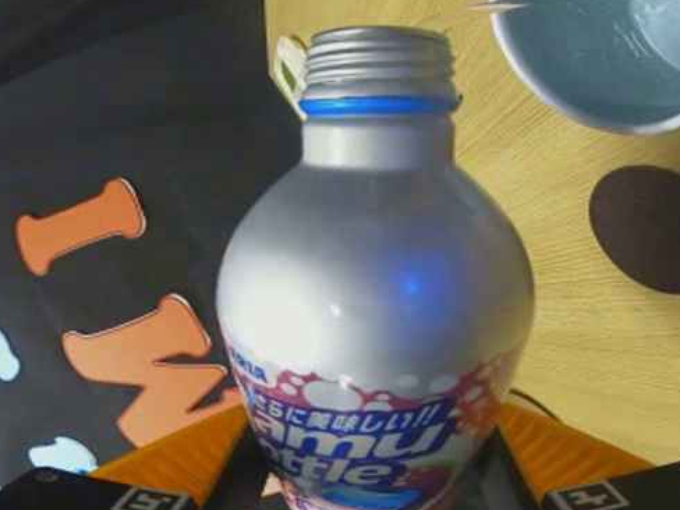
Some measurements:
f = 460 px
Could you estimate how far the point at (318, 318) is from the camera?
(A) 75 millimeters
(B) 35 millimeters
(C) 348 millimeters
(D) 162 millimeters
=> (A) 75 millimeters
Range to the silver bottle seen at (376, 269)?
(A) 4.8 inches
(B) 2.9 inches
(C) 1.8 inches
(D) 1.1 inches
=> (B) 2.9 inches
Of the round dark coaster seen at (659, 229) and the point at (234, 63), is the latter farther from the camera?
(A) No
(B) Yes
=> (B) Yes
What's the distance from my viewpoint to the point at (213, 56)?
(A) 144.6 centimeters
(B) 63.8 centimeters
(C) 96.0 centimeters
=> (B) 63.8 centimeters
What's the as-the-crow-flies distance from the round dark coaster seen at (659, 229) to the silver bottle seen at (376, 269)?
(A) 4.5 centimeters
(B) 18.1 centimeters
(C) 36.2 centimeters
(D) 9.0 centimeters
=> (B) 18.1 centimeters
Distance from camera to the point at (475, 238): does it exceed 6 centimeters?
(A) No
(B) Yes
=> (B) Yes
